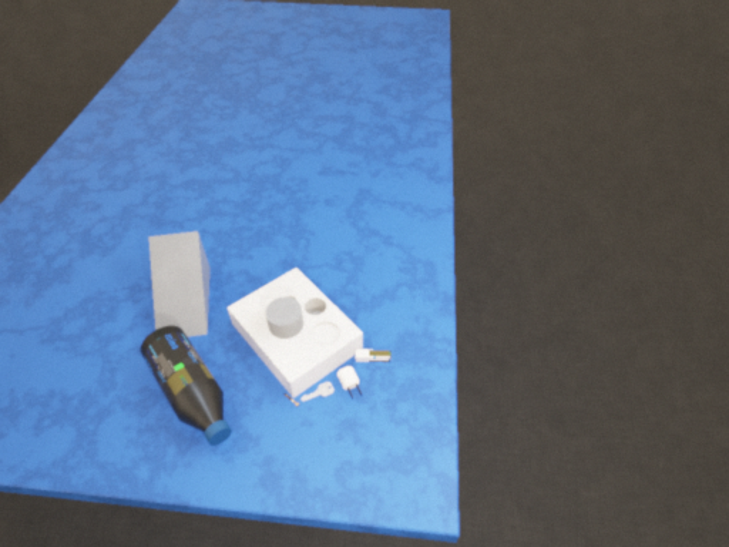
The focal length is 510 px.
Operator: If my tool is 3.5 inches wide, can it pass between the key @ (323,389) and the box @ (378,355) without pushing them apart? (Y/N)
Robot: N.
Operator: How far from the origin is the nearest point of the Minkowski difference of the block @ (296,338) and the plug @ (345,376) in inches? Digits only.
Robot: 0.5
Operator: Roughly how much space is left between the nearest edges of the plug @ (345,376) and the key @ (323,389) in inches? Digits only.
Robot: 0.5
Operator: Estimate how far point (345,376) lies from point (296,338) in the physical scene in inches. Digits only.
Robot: 3.4
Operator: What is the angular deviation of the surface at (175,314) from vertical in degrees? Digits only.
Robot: 58
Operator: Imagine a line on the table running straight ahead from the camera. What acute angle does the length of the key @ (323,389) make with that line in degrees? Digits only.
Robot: 65
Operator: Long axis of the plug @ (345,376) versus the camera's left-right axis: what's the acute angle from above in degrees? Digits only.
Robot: 66
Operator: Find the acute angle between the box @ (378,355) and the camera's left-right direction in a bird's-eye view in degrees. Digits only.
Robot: 2
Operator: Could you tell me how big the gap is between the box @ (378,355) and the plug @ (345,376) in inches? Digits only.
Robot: 0.7
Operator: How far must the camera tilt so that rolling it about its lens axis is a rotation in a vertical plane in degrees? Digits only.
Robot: 48
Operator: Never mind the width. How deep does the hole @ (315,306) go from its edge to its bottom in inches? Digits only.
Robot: 1.3
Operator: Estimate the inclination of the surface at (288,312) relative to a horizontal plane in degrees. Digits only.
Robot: 0
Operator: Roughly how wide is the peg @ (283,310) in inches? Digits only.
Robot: 2.0
